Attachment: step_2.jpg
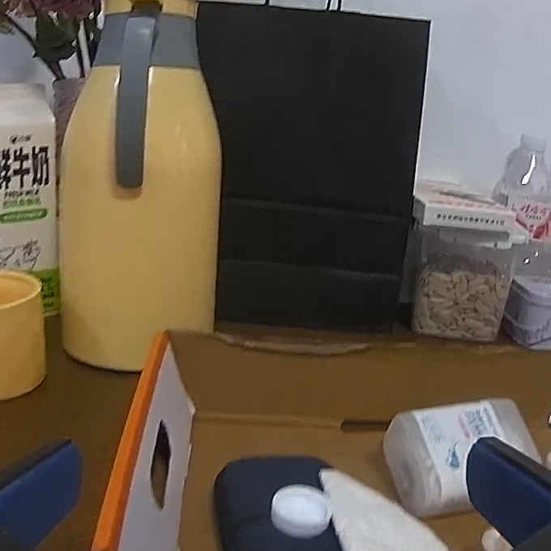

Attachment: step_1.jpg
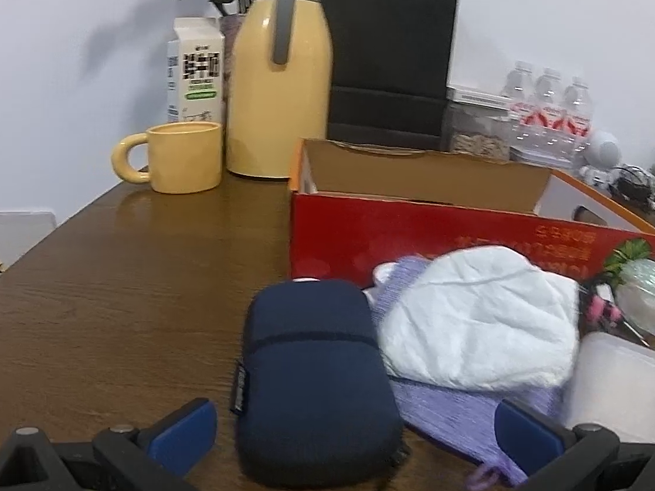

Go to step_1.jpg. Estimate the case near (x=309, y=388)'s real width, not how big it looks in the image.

roughly 7.1 centimeters

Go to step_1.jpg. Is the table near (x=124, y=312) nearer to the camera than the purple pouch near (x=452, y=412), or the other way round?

The purple pouch is in front.

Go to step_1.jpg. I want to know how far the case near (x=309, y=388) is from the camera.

Maybe 18.5 centimeters.

